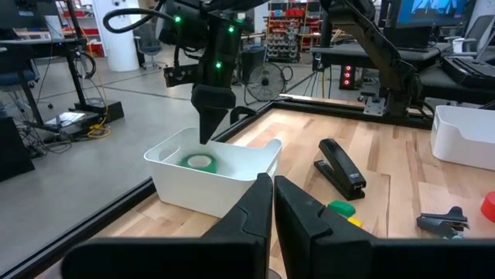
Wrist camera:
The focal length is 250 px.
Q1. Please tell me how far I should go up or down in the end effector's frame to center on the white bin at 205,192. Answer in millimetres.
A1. 133 millimetres down.

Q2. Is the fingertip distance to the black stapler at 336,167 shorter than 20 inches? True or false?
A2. True.

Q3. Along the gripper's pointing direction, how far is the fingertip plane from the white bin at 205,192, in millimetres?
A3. 212 millimetres.

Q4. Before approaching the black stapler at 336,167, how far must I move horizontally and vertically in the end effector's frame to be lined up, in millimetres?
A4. 139 millimetres right, 135 millimetres down.

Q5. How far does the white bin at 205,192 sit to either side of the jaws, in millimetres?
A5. 74 millimetres left.

